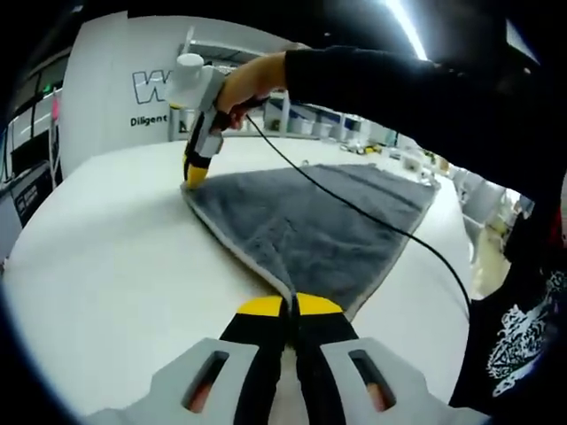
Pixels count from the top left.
(1) camera to pixel <142, 243> distance pls
Give it in inches. Reply in plain English.
Solution: The distance between the lens and pixel <142, 243> is 5.9 inches.
(2) How far away does pixel <159, 223> sit from the point where this was shot in inches? Reply in plain English.
Solution: Pixel <159, 223> sits 7.3 inches from the camera.
(3) Depth estimate for pixel <183, 268>, please. Give it in inches. Reply in plain English.
Solution: The distance from the camera to pixel <183, 268> is 5.4 inches.
(4) how much further back is pixel <311, 112> compared to pixel <242, 243>
Give it in inches. Reply in plain English.
Solution: Subtracting the depth of pixel <242, 243> from that of pixel <311, 112> gives 135.5 inches.
